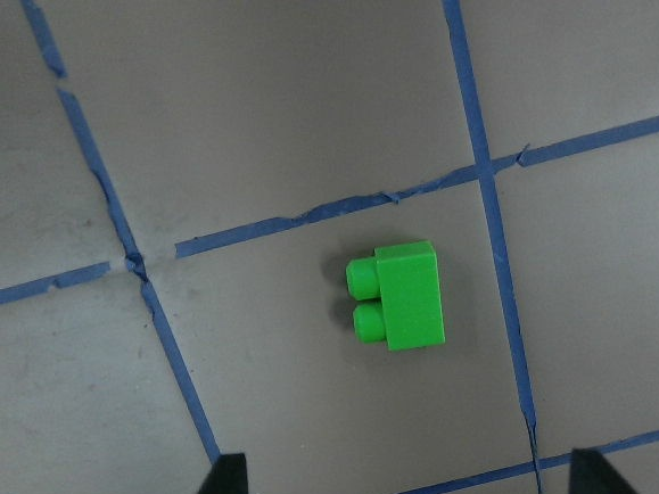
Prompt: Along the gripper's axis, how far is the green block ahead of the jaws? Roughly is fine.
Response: ~175 millimeters.

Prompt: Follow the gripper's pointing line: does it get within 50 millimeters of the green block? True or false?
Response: True.

